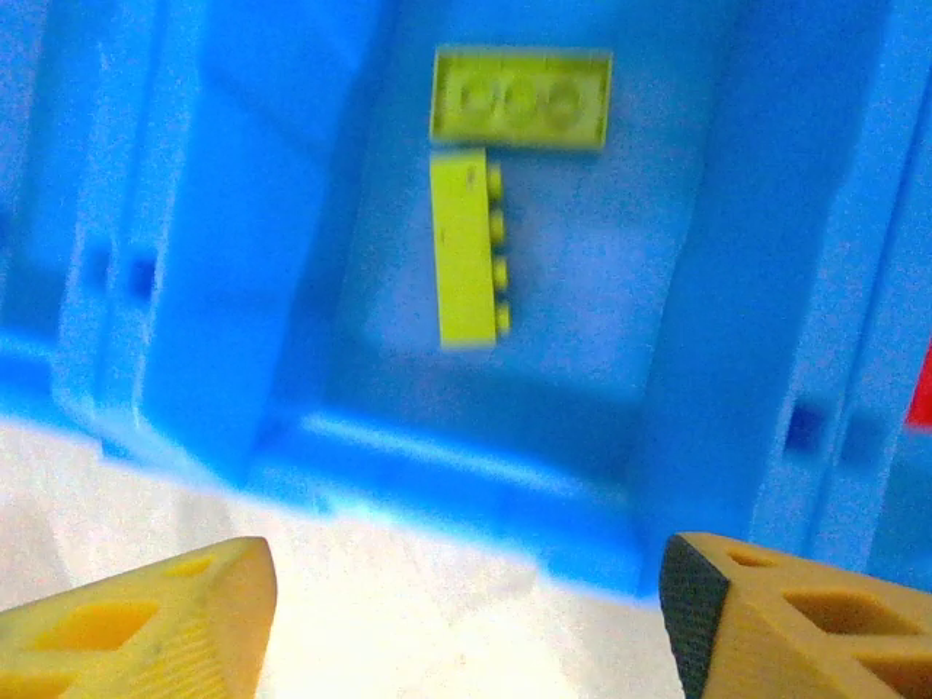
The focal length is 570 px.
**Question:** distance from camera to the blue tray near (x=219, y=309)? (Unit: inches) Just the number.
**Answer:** 5.9

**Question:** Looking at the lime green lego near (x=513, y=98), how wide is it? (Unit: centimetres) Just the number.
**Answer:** 3.4

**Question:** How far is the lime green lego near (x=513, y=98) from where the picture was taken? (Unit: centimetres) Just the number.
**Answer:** 21.1

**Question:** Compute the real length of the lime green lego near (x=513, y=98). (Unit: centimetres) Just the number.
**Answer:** 6.4

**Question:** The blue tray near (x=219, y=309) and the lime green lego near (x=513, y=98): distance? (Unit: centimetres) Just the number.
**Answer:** 13.2

